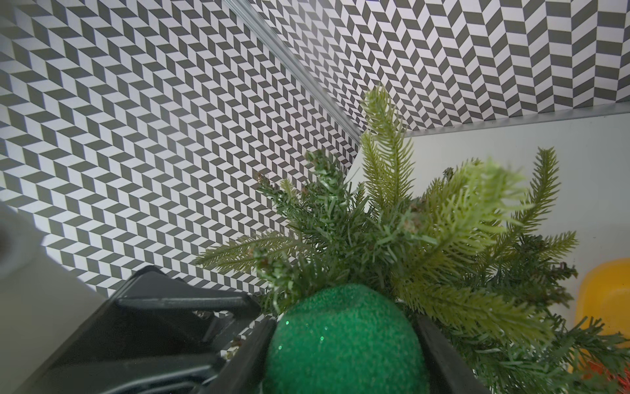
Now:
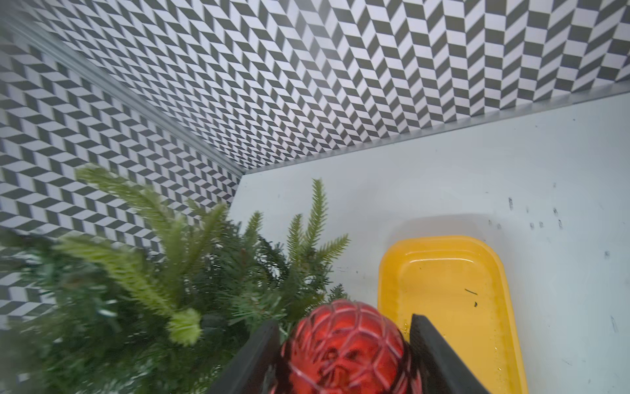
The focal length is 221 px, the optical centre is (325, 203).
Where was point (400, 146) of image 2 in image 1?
[626, 119]
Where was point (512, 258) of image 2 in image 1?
out of view
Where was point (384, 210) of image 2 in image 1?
[578, 206]
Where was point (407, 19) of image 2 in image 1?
out of view
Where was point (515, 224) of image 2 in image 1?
out of view
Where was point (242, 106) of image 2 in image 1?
[390, 54]
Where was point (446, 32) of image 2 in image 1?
out of view
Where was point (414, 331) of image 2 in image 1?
on the gripper
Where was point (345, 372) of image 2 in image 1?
moved
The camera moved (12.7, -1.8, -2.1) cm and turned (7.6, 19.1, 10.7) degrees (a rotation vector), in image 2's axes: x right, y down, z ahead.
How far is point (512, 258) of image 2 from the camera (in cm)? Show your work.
Same point in image 1: out of view, so can't triangulate
Estimated depth: about 32.0 cm
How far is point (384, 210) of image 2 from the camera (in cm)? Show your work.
Same point in image 1: (578, 206)
Lens distortion: small
Without the rotation = (578, 206) rotated by (-7.6, -19.1, -10.7) degrees = (451, 201)
Parallax in x = 451 - 384 = 67 px
Pixels from centre = 451 - 325 = 126 px
Depth = (focal length * move right - pixels from centre * move ahead) / parallax = (221 * 12.7 - 126 * (-2.1)) / 67 = (2806.7 - (-264.6)) / 67 = 3071.3 / 67 = 45.8 cm
